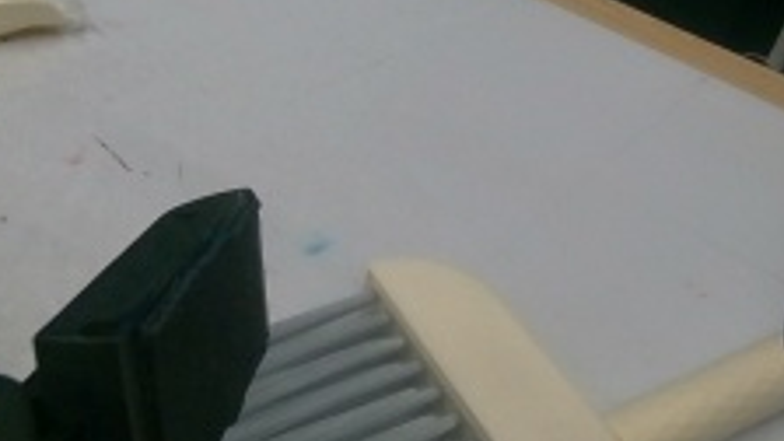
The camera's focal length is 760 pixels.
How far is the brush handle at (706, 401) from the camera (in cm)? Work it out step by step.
True size ≈ 2.0 cm
Edge pixels: (693, 375), (723, 435)
Size in pixels = √((723 - 693)² + (435 - 375)²) = 67 px
Distance = focal length × true size / size in pixels = 760 × 2.0 / 67 = 22.7 cm
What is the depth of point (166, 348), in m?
0.070
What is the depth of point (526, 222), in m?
0.294
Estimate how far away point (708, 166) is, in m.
0.354
